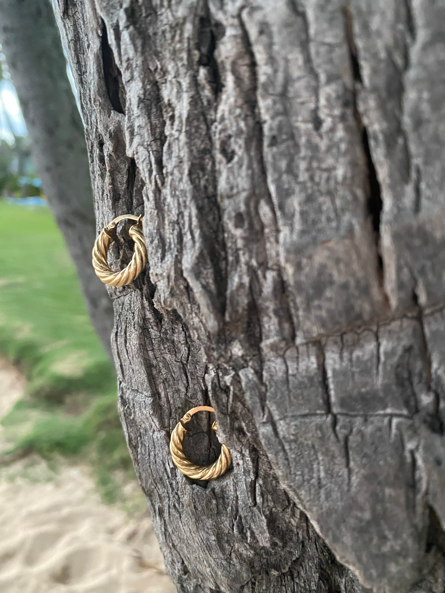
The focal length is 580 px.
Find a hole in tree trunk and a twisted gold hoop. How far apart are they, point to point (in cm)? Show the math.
Hole in tree trunk: at (113, 75), depth ~ 17.9 cm
Twisted gold hoop: at (105, 247), depth ~ 18.9 cm
Difference in the image plane ~ 5.3 cm
Depth difference = 18.9 - 17.9 = 1.0 cm
Straight-line distance = sqrt(difference in the image plane**2 + depth difference**2) = sqrt(5.3**2 + 1.0**2) = 5.4 cm
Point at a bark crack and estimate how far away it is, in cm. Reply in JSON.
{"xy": [366, 149], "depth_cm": 14.7}
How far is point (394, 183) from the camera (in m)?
0.145
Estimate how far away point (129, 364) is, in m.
0.199
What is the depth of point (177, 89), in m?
0.160
